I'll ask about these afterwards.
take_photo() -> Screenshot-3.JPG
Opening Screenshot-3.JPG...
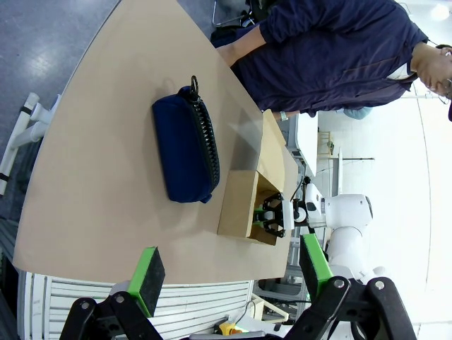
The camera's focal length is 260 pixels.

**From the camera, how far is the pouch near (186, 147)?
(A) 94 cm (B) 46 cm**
B

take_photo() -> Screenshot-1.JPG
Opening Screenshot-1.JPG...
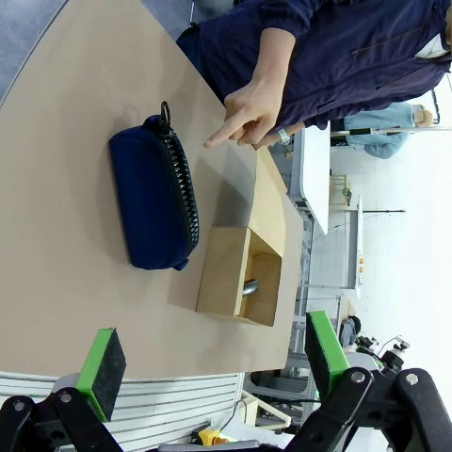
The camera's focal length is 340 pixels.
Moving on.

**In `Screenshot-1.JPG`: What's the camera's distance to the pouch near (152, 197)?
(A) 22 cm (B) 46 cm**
B

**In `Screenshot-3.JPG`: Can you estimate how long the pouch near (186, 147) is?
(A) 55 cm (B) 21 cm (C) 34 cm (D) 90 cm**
B

